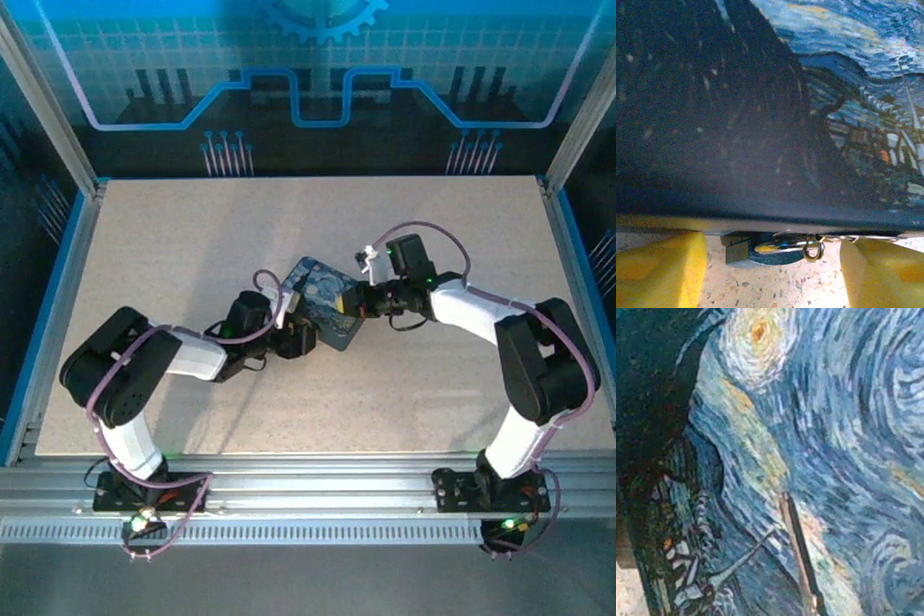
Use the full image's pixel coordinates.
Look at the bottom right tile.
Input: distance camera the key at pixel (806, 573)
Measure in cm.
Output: 10.6cm.
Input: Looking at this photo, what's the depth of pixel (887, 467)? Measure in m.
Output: 0.097m.
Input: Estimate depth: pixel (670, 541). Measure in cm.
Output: 13.9cm.
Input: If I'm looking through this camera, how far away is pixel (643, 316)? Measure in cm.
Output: 15.6cm.
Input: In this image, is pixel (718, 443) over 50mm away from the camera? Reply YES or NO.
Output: YES.
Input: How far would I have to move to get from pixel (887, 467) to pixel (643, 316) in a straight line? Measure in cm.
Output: 8.7cm.
